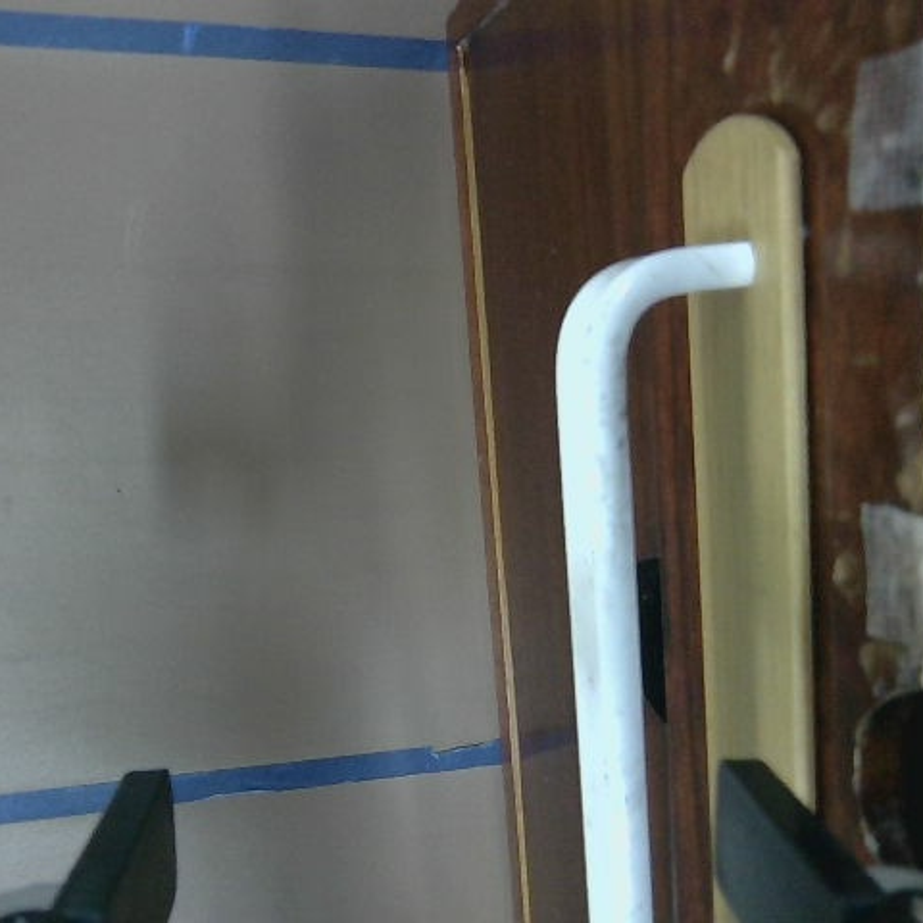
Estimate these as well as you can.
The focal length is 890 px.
Query: Does the white bar handle appear on the left or right relative to the tool tip?
Result: Right
Query: Range to the white bar handle? Report lengths in centimeters.
Result: Approximately 14.7 cm
Query: up or down in the picture so the gripper points at the white bar handle
Result: Up
